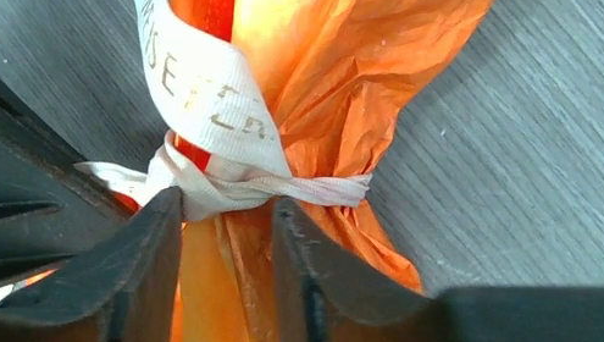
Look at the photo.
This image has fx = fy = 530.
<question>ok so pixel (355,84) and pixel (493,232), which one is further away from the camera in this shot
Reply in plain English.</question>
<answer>Ranking pixel (355,84) and pixel (493,232) by depth, the farther comes out as pixel (493,232).</answer>
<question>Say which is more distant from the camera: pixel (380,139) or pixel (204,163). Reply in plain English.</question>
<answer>When pixel (380,139) and pixel (204,163) are compared by camera distance, the farther is pixel (380,139).</answer>
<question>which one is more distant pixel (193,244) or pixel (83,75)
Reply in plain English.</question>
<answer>Comparing pixel (83,75) and pixel (193,244), the more distant object is pixel (83,75).</answer>
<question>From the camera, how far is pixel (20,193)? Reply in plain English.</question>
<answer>The depth of pixel (20,193) is 5.8 in.</answer>
